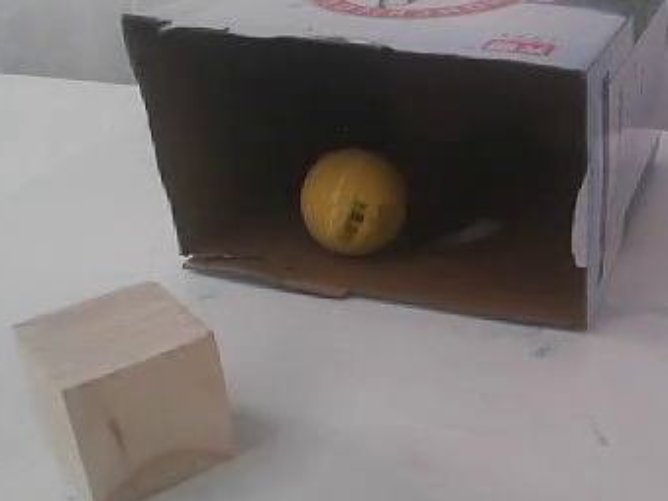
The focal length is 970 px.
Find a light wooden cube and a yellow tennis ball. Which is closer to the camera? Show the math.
Light wooden cube: pixel (124, 374), depth ~ 36.2 cm
Yellow tennis ball: pixel (352, 191), depth ~ 52.8 cm
Compare the depths: 36.2 < 52.8
Answer: light wooden cube
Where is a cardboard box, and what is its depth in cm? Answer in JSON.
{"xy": [500, 69], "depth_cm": 42.4}
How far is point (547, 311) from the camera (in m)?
0.487
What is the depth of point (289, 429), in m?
0.425
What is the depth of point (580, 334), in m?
0.479
